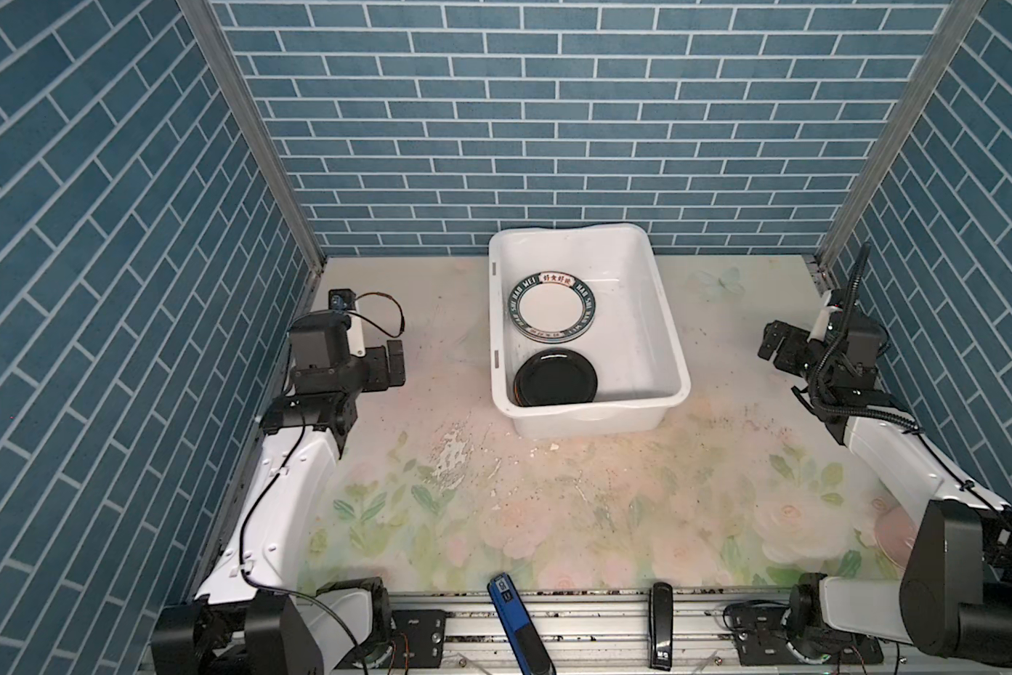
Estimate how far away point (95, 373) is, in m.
0.66
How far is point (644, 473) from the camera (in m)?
0.92
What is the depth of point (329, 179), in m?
1.11
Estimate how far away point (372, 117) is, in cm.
99.9
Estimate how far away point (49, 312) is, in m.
0.60
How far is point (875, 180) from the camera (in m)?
1.09
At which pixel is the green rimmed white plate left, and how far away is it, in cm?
(548, 306), 111.7 cm
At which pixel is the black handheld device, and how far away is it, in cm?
(661, 598), 75.0 cm
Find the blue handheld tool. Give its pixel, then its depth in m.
(537, 668), 0.680 m
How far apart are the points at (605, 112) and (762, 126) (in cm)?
30.0
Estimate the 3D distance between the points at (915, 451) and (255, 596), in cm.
60.7
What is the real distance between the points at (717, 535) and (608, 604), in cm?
20.2
